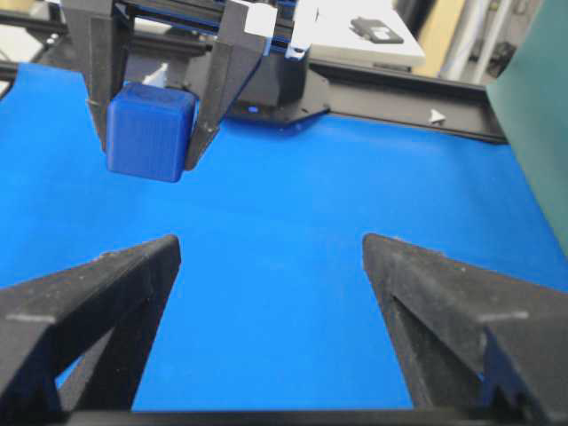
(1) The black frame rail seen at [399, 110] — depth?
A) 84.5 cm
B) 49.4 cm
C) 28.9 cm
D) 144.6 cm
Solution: A)
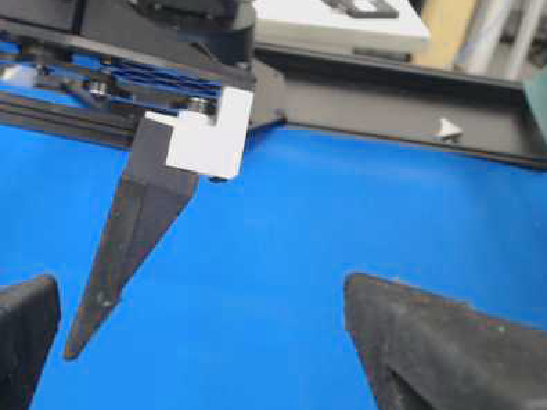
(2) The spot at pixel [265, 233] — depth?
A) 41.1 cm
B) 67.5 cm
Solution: B)
